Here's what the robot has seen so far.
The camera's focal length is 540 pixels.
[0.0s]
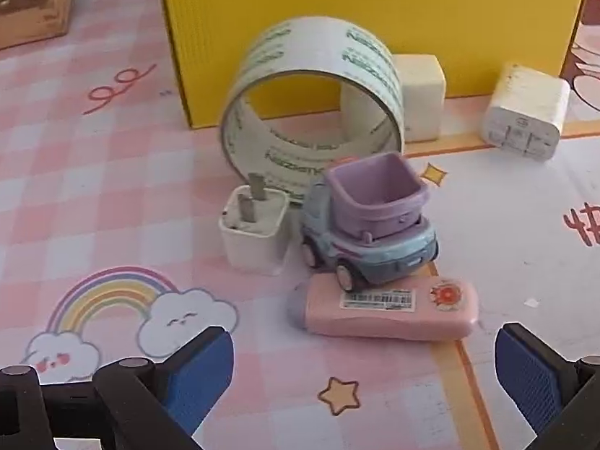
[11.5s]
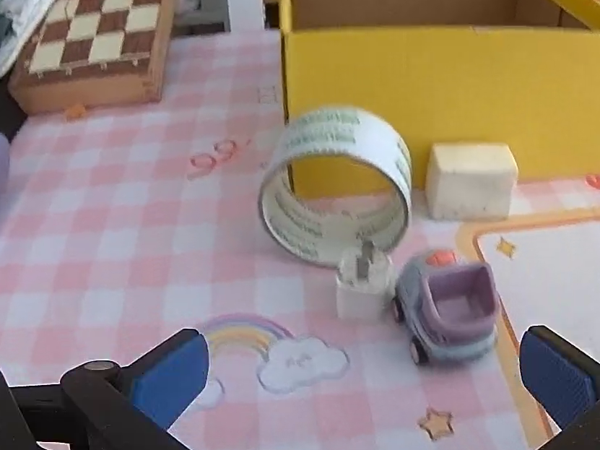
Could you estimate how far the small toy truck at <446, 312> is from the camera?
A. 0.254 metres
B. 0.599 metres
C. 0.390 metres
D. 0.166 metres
A
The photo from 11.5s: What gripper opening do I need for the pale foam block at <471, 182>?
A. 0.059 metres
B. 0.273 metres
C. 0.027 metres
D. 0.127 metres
A
